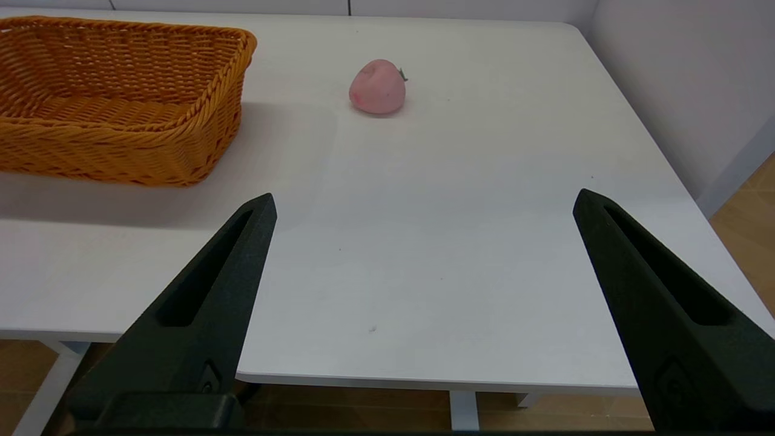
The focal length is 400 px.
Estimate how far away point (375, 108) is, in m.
0.407
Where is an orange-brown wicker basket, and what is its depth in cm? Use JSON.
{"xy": [114, 97], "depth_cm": 43.0}
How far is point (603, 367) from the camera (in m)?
0.240
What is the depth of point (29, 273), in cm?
27.0
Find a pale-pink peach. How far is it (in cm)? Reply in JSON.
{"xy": [376, 86], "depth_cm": 39.7}
